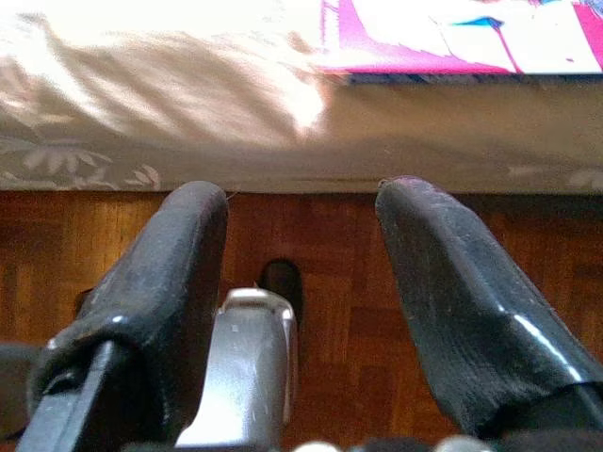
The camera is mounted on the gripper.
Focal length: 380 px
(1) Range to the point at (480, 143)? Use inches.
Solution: 10.3 in
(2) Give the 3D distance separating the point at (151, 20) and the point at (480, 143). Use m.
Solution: 0.231 m
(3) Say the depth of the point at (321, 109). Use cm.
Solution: 24.6 cm
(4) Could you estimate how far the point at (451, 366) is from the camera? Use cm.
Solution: 6.5 cm
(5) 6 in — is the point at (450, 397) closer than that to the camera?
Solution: yes
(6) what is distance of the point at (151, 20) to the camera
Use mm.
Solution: 234 mm
